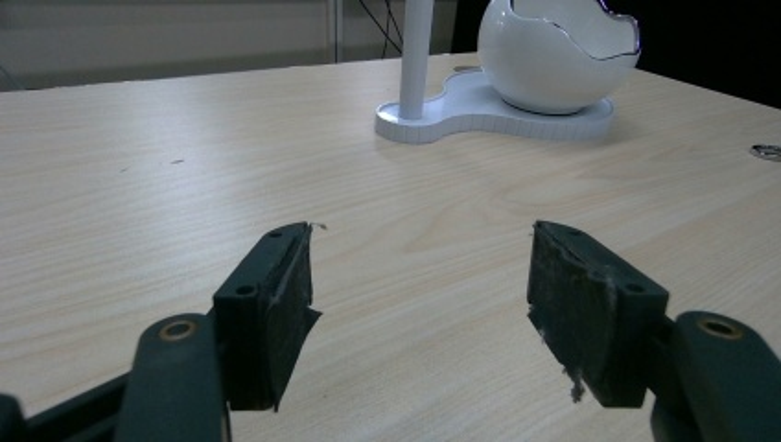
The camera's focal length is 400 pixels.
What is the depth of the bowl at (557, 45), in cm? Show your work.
Physical size ≈ 12.5 cm
Opposite edges: (479, 57), (638, 57)
Size in the image = 638 − 479 = 159 px
Depth = focal length × physical size ÷ size in the image = 400 × 12.5 ÷ 159 = 31.4 cm
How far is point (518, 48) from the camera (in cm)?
31.7
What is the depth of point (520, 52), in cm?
31.6
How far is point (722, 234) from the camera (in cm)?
24.6
